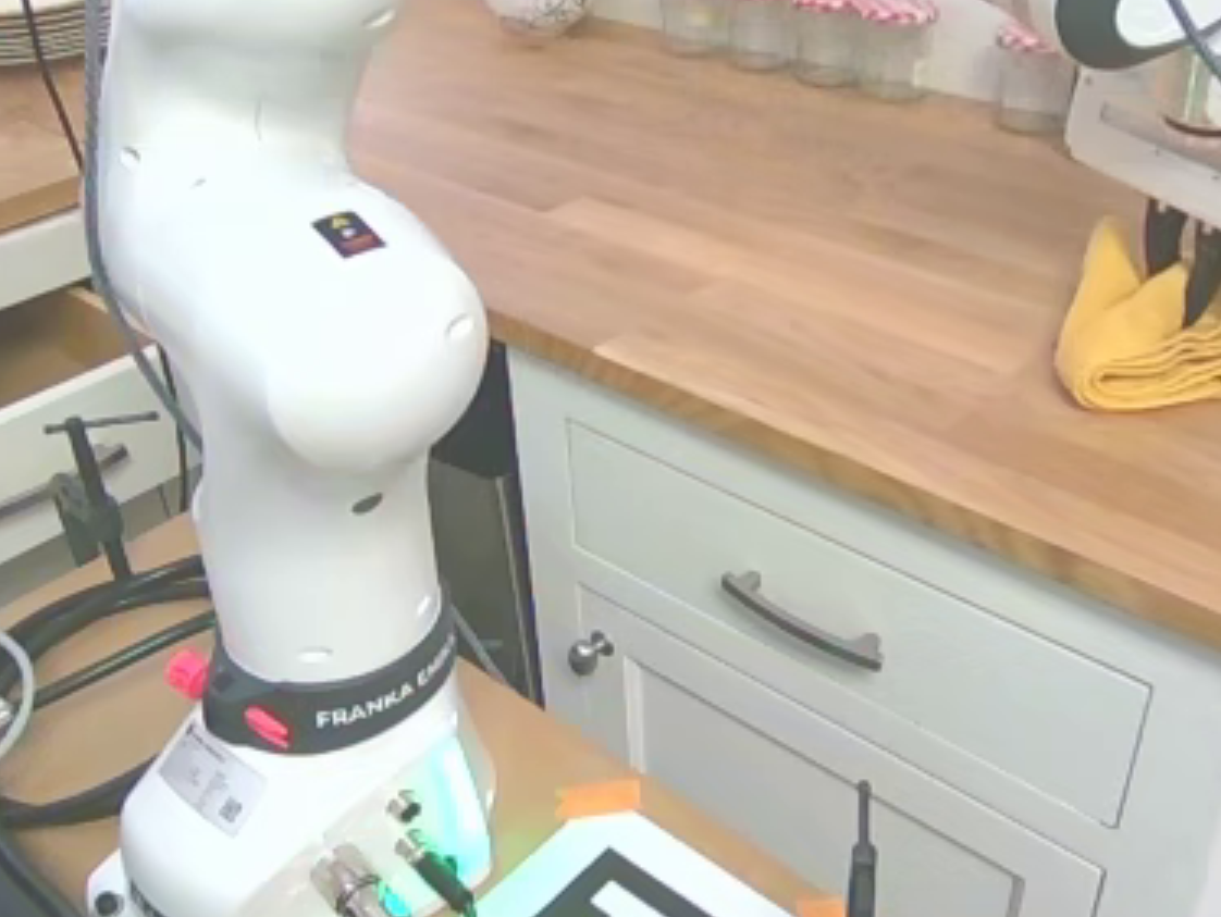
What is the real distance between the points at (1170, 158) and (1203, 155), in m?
0.023
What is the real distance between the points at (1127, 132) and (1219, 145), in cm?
6.9
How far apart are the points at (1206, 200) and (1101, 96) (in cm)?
9.7
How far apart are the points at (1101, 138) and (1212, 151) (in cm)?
8.4
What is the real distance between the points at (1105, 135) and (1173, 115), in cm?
8.7
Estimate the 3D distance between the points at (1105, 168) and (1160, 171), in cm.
4.6
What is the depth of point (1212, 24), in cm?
67.2
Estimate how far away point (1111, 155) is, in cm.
84.4
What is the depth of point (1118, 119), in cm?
82.9
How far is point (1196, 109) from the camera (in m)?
0.742
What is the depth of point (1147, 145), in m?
0.815
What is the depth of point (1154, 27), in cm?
66.5
